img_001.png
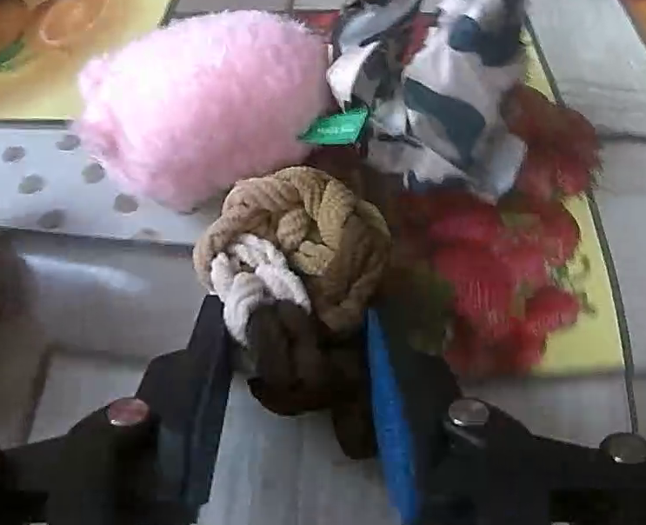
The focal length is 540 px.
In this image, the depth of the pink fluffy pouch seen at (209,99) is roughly 13.0 cm.
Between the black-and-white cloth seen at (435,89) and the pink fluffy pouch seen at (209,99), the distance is 5.7 cm.
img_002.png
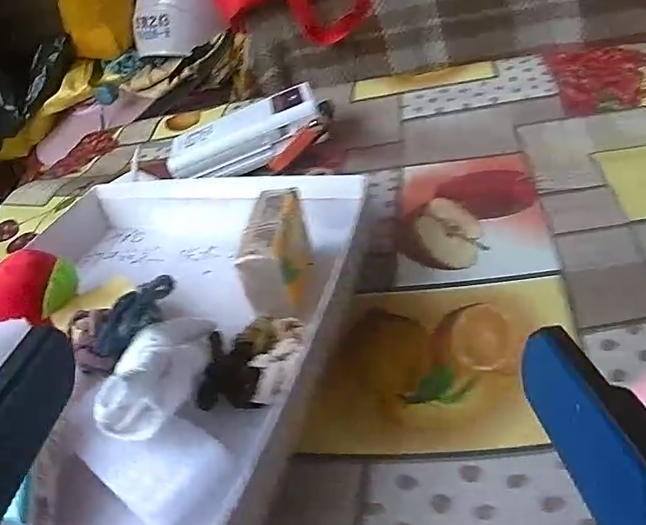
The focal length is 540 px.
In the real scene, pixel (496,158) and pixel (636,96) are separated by 17.2 cm, point to point.
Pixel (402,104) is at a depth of 52.0 cm.
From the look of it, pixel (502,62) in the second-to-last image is 12.1 cm from the camera.
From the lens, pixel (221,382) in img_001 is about 10.2 cm away.
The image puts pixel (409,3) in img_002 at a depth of 65.8 cm.
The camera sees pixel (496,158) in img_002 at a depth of 41.6 cm.
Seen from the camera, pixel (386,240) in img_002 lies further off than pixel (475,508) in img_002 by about 16.6 cm.
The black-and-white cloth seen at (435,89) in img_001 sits 12.5 cm from the camera.
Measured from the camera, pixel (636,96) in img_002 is 42.8 cm away.
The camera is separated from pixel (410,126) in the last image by 49.2 cm.
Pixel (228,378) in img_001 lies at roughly 11.1 cm from the camera.
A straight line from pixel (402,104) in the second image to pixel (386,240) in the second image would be 21.4 cm long.
